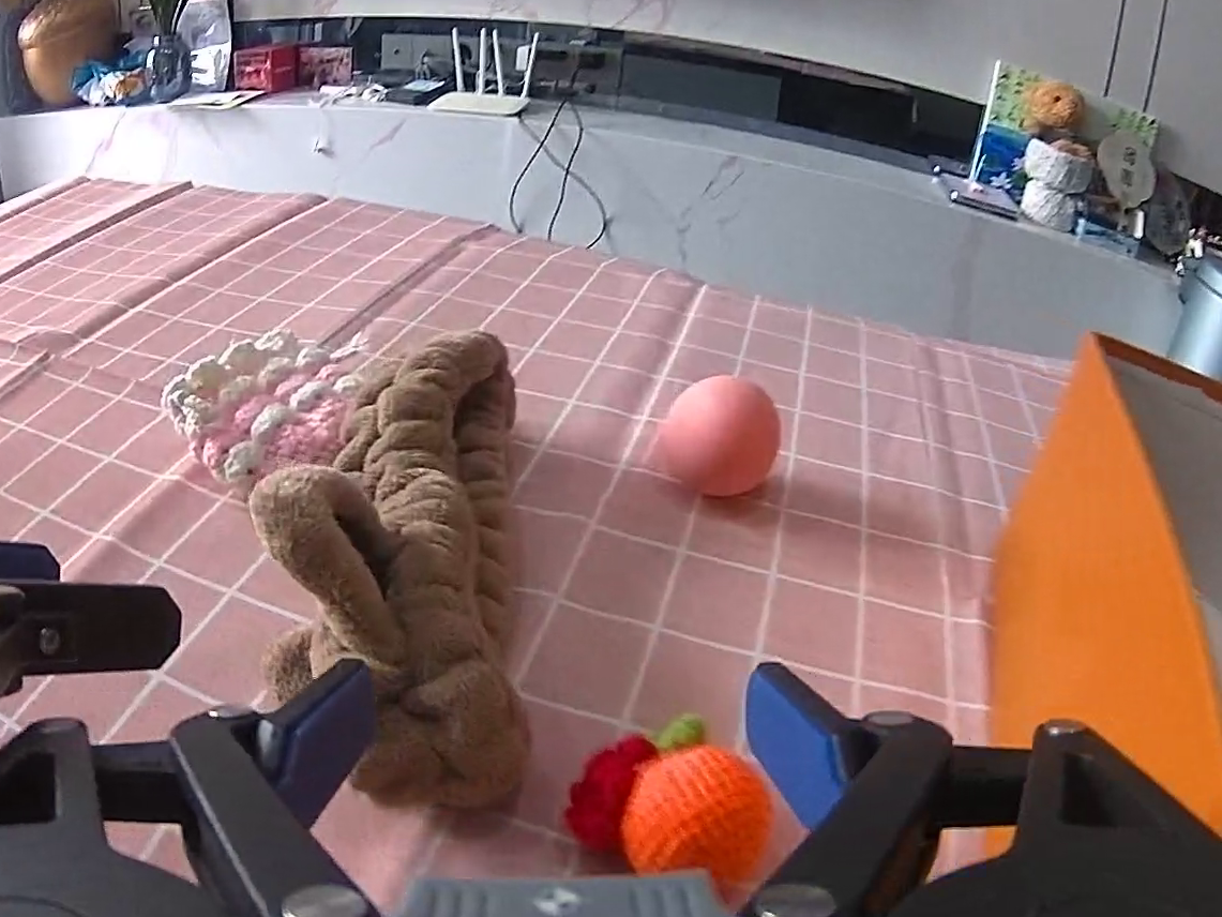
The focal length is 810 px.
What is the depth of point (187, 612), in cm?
27.1
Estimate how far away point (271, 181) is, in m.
1.694
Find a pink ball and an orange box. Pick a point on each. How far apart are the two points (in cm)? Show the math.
Pink ball: at (721, 433), depth ≈ 32.2 cm
Orange box: at (1149, 534), depth ≈ 17.0 cm
Offset across the image ≈ 9.6 cm
Depth offset = 32.2 − 17.0 = 15.2 cm
Straight-line distance = √(offset across the image² + depth offset²) = √(9.6² + 15.2²) = 18.0 cm
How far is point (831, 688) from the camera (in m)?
0.263
